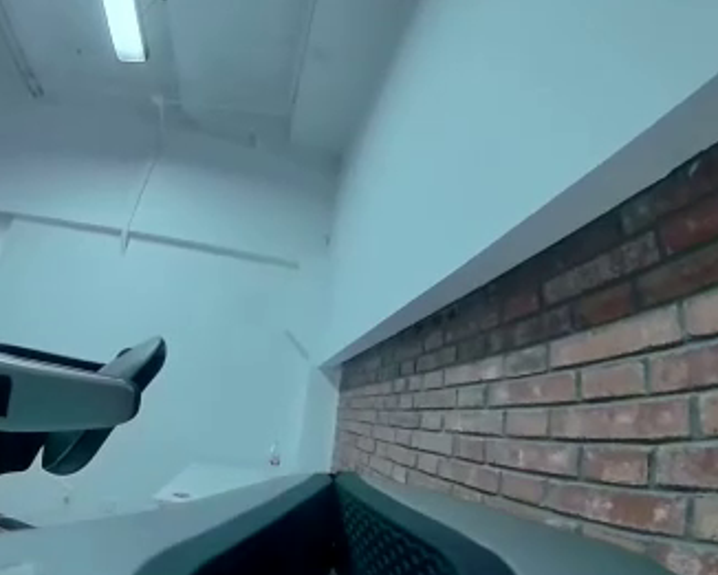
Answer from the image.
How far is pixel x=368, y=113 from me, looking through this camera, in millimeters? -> 1854 millimeters
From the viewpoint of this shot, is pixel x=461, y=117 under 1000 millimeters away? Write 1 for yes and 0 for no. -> 1
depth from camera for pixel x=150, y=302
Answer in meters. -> 1.917 meters
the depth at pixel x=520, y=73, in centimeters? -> 52.6 centimeters
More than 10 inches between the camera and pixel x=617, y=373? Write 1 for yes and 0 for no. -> 1
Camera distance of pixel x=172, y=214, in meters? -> 2.149 meters
